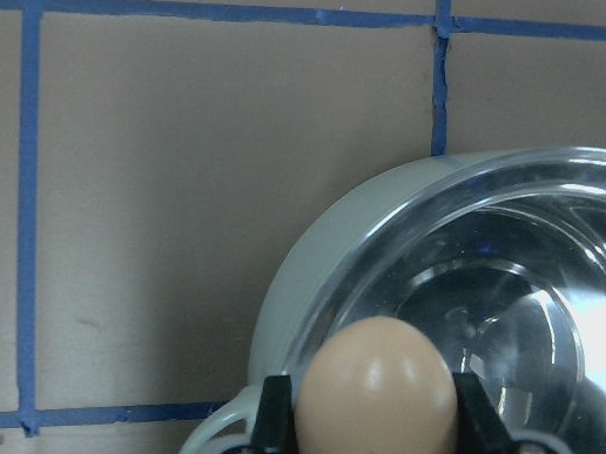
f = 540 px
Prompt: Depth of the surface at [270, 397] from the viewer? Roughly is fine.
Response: Somewhere near 14 cm.

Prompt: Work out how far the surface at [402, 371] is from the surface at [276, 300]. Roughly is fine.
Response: Close to 13 cm.

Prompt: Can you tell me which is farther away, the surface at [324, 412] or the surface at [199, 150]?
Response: the surface at [199, 150]

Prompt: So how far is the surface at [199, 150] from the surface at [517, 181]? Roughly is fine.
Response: approx 17 cm

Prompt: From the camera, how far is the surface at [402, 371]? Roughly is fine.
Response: The surface at [402, 371] sits about 14 cm away.

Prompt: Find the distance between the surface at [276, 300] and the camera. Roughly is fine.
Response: Maybe 26 cm.

